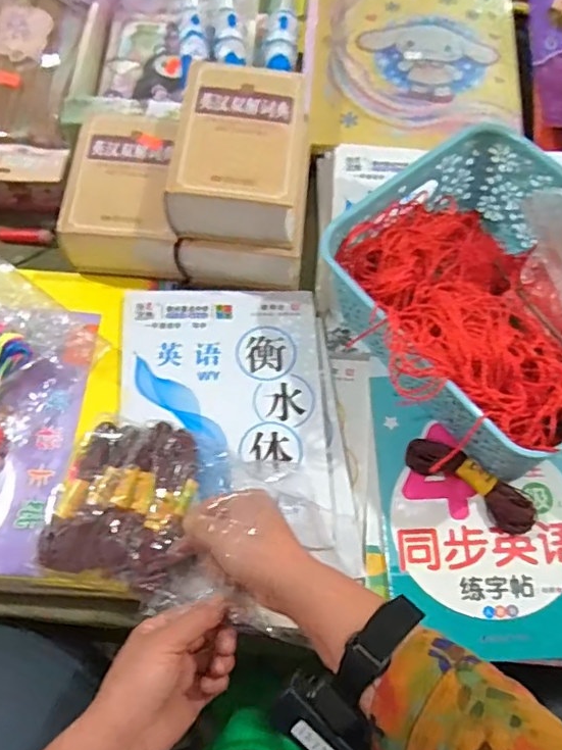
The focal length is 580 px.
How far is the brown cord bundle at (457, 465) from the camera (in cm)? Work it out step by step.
Endpoints: (409, 443), (533, 524)
Real span ≈ 13.0 cm
Apparent span = √((533 - 409)² + (524 - 443)²) = 148 px
Depth = focal length × real span / apparent span = 580 × 13.0 / 148 = 50.9 cm
